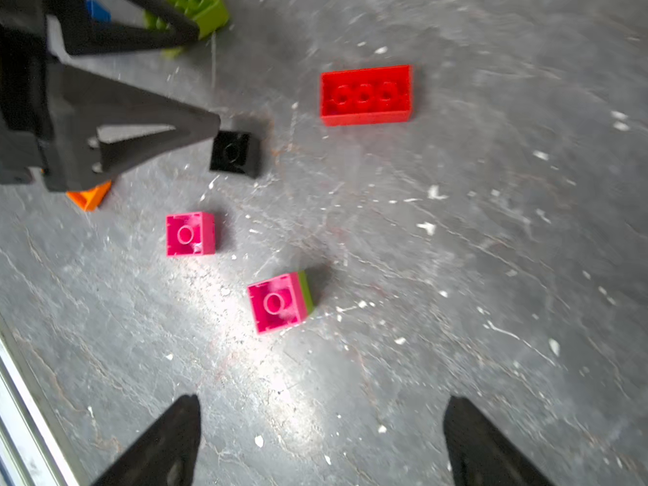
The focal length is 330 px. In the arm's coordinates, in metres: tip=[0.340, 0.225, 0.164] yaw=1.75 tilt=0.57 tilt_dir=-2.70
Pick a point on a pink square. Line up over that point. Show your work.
Pink square: pixel (190, 228)
Going straight down, the gripper lands at: (365, 316)
Error right in the image ≈ -0.132 m
Error up in the image ≈ 0.062 m
Image right, in the arm's axes = (cos(yaw), sin(yaw)) = (cos(1.75), sin(1.75)) = (-0.178, 0.984)
Image up, in the arm's axes = (-sin(yaw), cos(yaw)) = (-0.984, -0.178)
Move = error right * image right + error up * image up = -0.132 * (-0.178, 0.984) + 0.062 * (-0.984, -0.178) = (-0.038, -0.141) m
Goal = tip + move = (0.340, 0.225) + (-0.038, -0.141) = (0.302, 0.084) m
Distance to move = sqrt((-0.038)^2 + (-0.141)^2) = 0.146 m
Lined up to begin with (within 0.02 m)? 0.146 >= 0.02, so no
